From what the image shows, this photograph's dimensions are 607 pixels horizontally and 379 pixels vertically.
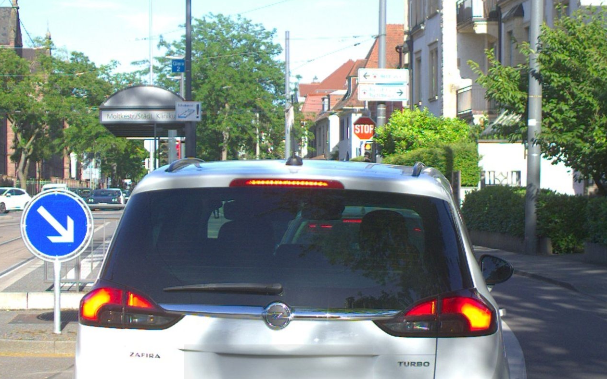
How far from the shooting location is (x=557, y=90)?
35532 millimetres

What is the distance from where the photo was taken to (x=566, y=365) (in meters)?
14.5

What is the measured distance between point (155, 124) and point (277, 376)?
26.7 m

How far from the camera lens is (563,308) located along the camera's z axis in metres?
21.0

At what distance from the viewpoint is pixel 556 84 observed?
35.4 metres

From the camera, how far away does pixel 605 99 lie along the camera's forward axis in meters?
33.5

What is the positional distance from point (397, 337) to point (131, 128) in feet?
97.1

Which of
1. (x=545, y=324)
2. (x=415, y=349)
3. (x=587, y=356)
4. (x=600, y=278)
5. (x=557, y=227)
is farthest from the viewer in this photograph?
(x=557, y=227)

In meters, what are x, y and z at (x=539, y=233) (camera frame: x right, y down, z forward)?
(5.18, 0.95, 36.28)

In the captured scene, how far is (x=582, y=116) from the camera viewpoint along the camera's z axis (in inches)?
1370

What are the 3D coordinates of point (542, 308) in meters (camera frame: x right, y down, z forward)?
(3.03, 1.50, 20.97)

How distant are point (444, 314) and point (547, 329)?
12.1 m

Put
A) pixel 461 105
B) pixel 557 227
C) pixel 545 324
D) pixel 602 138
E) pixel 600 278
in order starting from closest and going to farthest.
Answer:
pixel 545 324 → pixel 600 278 → pixel 557 227 → pixel 602 138 → pixel 461 105

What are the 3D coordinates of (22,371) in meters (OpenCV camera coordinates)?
(-2.27, 1.46, 13.23)

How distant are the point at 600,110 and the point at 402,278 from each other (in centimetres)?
2850

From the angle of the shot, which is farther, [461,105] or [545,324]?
[461,105]

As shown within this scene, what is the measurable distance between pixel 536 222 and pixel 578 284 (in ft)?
33.9

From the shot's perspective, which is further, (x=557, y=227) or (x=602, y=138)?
(x=602, y=138)

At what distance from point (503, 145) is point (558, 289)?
69.0ft

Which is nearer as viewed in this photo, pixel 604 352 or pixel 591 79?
pixel 604 352

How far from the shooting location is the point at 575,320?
19501mm

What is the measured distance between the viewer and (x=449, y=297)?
20.6 ft

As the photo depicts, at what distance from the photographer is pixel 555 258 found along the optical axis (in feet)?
107
